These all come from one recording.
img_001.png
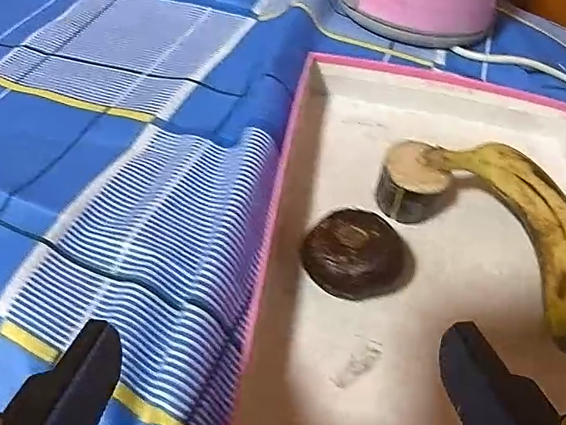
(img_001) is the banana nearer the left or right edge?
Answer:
right
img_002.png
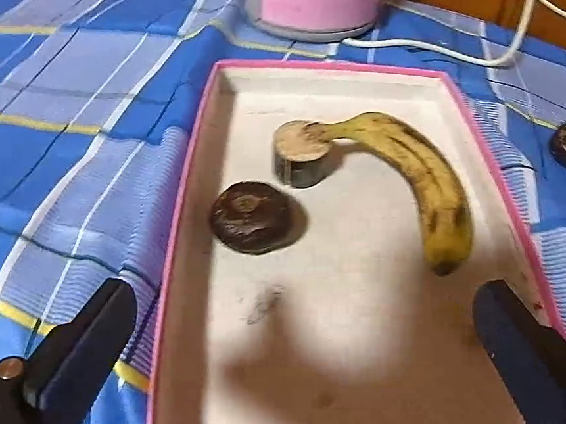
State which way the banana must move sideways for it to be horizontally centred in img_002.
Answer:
left
